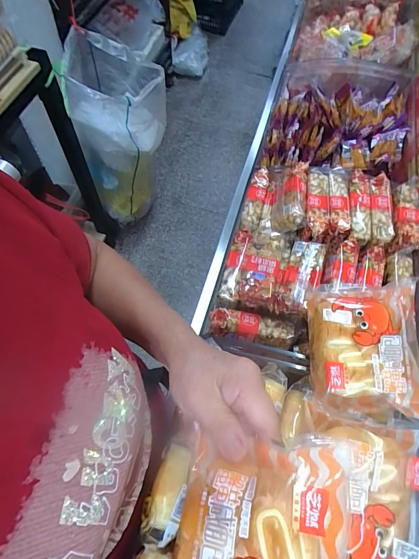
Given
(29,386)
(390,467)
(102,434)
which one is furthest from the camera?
(390,467)

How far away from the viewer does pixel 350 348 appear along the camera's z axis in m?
0.324

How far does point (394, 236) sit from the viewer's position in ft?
1.411

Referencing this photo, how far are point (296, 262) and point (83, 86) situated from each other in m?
0.823

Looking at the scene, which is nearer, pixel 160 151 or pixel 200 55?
pixel 160 151

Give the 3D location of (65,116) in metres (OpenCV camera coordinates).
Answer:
(-0.373, -0.421, 0.871)

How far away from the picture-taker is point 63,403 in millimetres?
221

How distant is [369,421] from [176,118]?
6.549ft

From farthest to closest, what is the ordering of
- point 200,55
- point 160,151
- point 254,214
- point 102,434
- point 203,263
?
1. point 200,55
2. point 160,151
3. point 203,263
4. point 254,214
5. point 102,434

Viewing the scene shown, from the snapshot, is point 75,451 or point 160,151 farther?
point 160,151

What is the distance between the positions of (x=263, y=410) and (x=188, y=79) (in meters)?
2.393

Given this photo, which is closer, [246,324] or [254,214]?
[246,324]

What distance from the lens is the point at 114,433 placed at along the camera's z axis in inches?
9.64

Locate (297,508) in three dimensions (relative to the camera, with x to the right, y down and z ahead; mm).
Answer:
(51, 132, 194)

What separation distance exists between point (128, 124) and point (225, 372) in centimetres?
101.2

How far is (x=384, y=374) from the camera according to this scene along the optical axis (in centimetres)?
31.3

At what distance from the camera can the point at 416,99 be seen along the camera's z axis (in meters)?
0.577

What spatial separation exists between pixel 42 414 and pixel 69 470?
0.042 metres

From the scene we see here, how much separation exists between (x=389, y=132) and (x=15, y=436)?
0.670 meters

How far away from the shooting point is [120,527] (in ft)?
0.949

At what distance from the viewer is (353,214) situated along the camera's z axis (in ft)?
1.448

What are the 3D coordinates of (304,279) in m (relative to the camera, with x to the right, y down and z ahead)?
(0.115, 0.000, 0.409)

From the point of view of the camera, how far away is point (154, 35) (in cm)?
174.9
